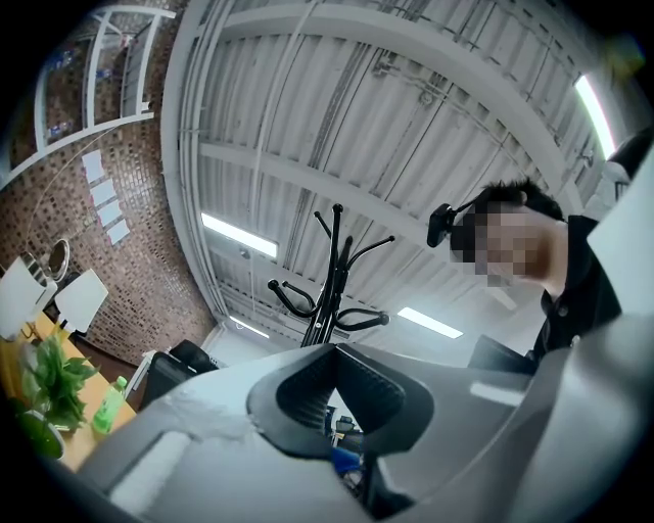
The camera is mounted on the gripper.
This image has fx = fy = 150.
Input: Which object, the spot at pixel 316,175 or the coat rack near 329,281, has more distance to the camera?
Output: the spot at pixel 316,175
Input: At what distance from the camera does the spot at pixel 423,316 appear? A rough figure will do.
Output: ~171 centimetres
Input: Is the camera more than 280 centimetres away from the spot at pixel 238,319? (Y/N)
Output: Y
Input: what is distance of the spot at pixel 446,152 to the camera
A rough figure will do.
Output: ~112 centimetres
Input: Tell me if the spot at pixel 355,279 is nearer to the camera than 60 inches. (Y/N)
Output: N
